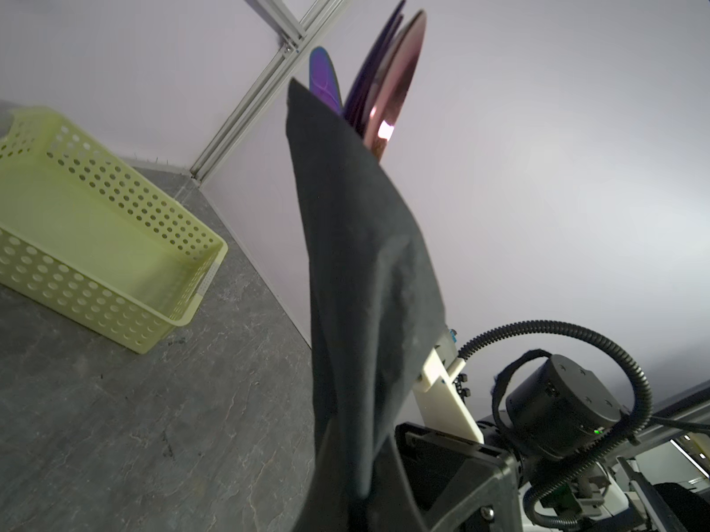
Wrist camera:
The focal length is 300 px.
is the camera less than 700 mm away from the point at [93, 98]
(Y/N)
Y
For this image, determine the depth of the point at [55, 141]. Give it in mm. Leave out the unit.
423
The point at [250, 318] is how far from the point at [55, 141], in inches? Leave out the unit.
15.3
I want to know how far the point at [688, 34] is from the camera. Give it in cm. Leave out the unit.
49.8
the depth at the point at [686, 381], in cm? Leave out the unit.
56.9
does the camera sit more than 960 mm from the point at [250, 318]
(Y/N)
N
